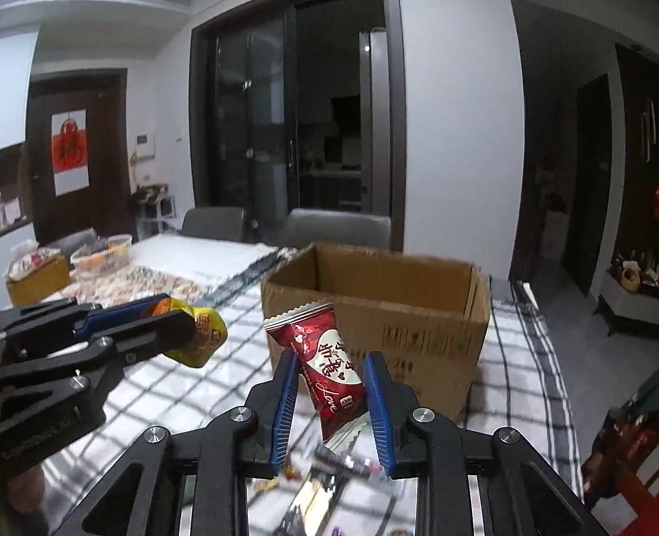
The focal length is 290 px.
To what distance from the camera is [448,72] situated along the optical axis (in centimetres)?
109.2

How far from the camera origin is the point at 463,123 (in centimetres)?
116.3

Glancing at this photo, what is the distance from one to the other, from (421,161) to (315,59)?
299.1 cm

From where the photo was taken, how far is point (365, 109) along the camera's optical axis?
5.175 ft

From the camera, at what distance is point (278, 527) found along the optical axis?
0.179m

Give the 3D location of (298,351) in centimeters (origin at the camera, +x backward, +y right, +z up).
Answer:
(-11.7, -1.3, -3.4)

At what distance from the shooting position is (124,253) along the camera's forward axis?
2.760 feet

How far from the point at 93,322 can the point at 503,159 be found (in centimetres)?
150.2

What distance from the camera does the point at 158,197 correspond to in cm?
202.6

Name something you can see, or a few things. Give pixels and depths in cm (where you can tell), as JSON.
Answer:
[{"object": "basket", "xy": [104, 256], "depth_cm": 75.7}, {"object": "red snack packet", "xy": [327, 361], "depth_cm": 11.4}, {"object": "small box", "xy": [38, 277]}]

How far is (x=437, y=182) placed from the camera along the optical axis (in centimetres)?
133.1

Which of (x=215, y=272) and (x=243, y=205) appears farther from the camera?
(x=243, y=205)

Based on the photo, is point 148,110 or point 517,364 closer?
point 517,364

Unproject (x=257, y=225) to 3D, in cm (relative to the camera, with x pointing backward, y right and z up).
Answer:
(-204.3, -52.0, 31.0)

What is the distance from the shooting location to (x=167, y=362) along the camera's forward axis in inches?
15.63

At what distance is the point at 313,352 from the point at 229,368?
1.083ft

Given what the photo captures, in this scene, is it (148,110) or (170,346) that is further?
(148,110)

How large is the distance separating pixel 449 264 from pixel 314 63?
397.9cm
